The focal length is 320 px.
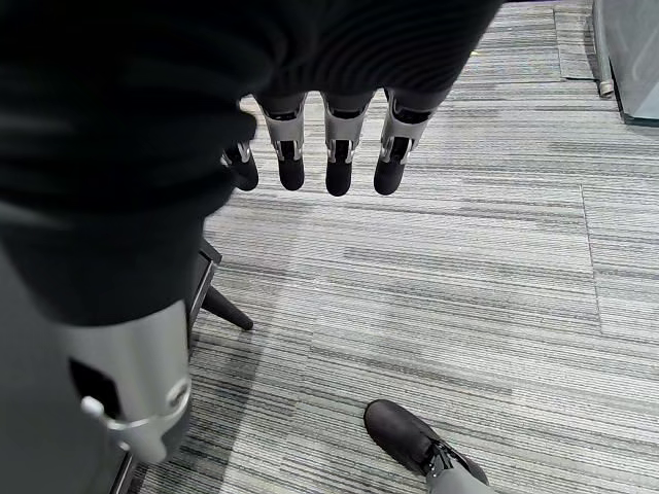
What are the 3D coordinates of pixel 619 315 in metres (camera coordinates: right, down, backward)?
(0.498, 0.086, -0.527)

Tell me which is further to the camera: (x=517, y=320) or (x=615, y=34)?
(x=615, y=34)

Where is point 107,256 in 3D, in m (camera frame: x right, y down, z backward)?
(-0.038, -0.001, -0.060)

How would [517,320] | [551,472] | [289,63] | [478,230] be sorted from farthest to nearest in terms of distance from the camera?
[478,230], [517,320], [551,472], [289,63]

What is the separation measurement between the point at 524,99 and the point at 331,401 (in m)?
0.808

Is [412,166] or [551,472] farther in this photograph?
[412,166]

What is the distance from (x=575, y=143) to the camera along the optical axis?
0.688 metres

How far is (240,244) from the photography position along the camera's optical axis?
0.750 metres

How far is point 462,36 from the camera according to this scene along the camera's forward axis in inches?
2.91

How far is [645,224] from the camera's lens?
1.925 ft

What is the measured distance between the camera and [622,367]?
1.615 ft

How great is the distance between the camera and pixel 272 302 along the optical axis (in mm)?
660

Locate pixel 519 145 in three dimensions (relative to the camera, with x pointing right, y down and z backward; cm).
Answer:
(45.0, -25.6, -71.2)

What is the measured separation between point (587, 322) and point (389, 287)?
318mm

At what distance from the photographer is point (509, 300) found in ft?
1.874

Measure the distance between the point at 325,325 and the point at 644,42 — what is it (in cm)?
83.1

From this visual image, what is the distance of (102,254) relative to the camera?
5.9 centimetres

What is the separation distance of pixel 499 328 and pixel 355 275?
264 millimetres

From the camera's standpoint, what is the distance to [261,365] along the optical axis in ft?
1.971

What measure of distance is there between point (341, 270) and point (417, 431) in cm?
31.1

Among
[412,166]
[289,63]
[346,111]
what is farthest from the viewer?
[412,166]

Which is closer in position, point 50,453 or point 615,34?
point 50,453

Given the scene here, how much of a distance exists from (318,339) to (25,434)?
0.422 meters
